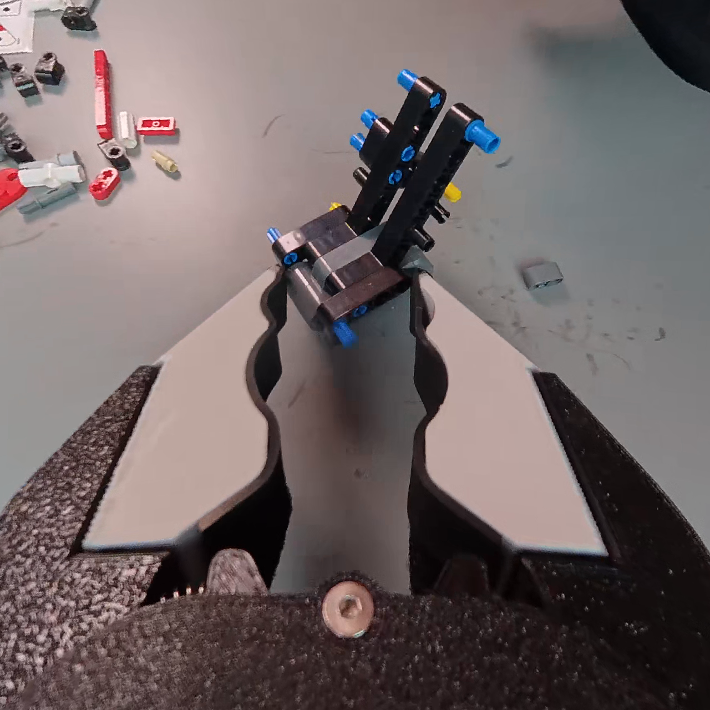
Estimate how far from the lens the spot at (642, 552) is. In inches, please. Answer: 2.5 inches
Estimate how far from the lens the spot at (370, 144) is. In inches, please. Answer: 5.3 inches
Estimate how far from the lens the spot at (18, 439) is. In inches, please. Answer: 6.3 inches
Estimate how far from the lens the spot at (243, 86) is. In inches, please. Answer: 8.6 inches
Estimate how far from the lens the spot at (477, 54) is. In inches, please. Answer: 9.2 inches
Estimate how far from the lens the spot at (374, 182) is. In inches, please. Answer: 5.4 inches
